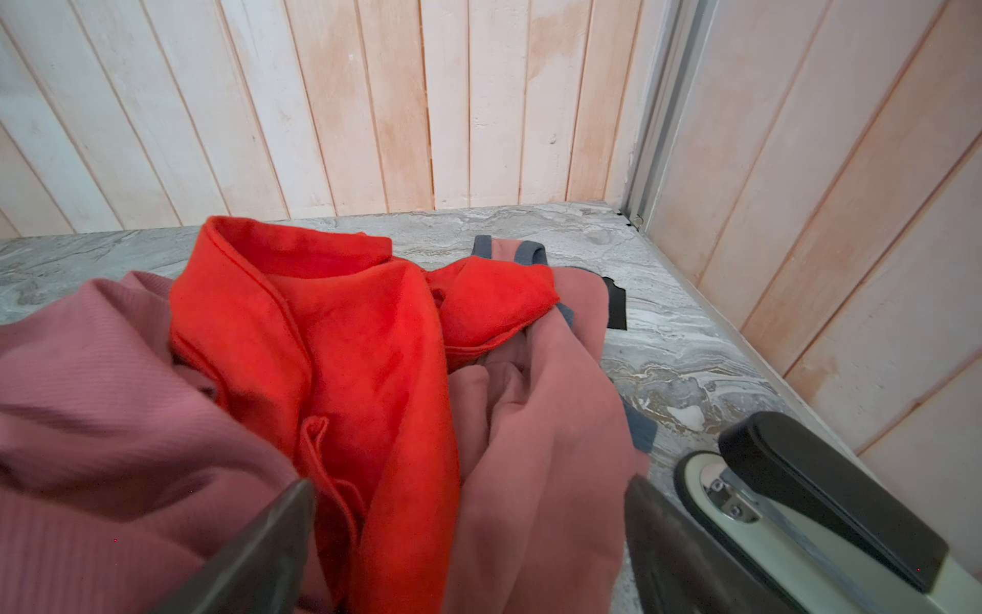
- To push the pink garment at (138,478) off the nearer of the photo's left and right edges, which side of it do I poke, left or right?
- Right
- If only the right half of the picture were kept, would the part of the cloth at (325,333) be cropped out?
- Yes
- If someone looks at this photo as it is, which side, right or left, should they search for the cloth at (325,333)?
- Left
